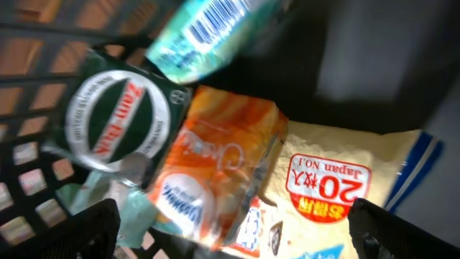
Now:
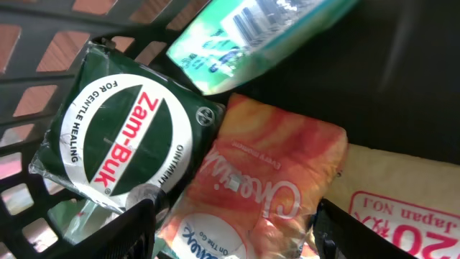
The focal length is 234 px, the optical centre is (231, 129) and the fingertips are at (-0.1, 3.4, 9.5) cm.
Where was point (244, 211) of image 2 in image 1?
[205, 167]
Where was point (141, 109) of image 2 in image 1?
[129, 96]
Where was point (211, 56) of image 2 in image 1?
[177, 55]
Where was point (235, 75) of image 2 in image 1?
[195, 69]
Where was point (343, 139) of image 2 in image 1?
[274, 109]
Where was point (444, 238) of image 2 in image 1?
[353, 182]
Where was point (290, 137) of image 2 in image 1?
[237, 111]
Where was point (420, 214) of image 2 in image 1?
[337, 166]
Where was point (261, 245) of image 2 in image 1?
[217, 189]
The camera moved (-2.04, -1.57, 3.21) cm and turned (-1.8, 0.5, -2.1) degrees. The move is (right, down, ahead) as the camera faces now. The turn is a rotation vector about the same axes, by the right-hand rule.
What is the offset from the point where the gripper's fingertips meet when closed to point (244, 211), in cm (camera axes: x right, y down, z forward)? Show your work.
Same point in image 1: (205, 167)
Lens distortion: small
With the camera's turn undone = (205, 167) rotated by (1.8, -0.5, 2.1) degrees = (202, 159)
Disparity in y = 159 - 211 = -52 px
Pixels from centre = 159 - 129 = 30 px
Depth = (focal length · move down - pixels from centre · move ahead) / disparity = (234 · (-1.57) - 30 · 3.21) / (-52) = (-367.38 - 96.3) / (-52) = -463.68 / (-52) = 8.9 cm
Right of the camera = (x - centre x) · depth / focal length = (244 - 231) · 8.9 / 234 = 0.5 cm
Down from the camera = (y - centre y) · depth / focal length = (211 - 129) · 8.9 / 234 = 3.1 cm
From the fingertips = (right, down, depth) - fingertips = (0.5, 3.1, 8.9) - (-0.1, 3.4, 9.5) = (0.6, -0.3, -0.6) cm
Is that point where the fingertips would close? yes
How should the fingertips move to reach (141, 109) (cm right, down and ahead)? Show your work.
Same point in image 1: (129, 96)
Lens distortion: small
With the camera's turn undone = (129, 96) rotated by (1.8, -0.5, 2.1) degrees = (127, 85)
Disparity in y = 85 - 109 = -24 px
Pixels from centre = 85 - 129 = -44 px
Depth = (focal length · move down - pixels from centre · move ahead) / disparity = (234 · (-1.57) - (-44) · 3.21) / (-24) = (-367.38 - (-141.24)) / (-24) = -226.14 / (-24) = 9.4 cm
Right of the camera = (x - centre x) · depth / focal length = (141 - 231) · 9.4 / 234 = -3.6 cm
Down from the camera = (y - centre y) · depth / focal length = (109 - 129) · 9.4 / 234 = -0.8 cm
From the fingertips = (right, down, depth) - fingertips = (-3.6, -0.8, 9.4) - (-0.1, 3.4, 9.5) = (-3.5, -4.2, -0.1) cm
Is that point where the fingertips would close? no
